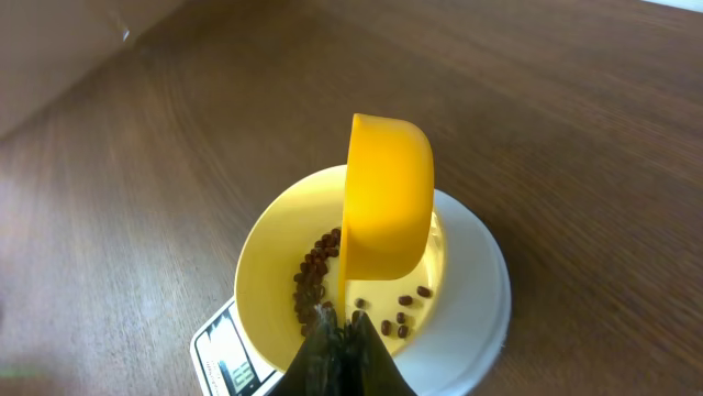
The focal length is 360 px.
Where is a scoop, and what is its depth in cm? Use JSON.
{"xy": [389, 188], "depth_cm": 11.5}
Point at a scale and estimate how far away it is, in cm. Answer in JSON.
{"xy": [445, 361], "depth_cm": 18.6}
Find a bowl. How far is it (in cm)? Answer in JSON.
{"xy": [301, 216], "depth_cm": 23.5}
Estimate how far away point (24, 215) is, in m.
0.521
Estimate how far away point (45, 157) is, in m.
0.601
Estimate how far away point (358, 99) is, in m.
0.383
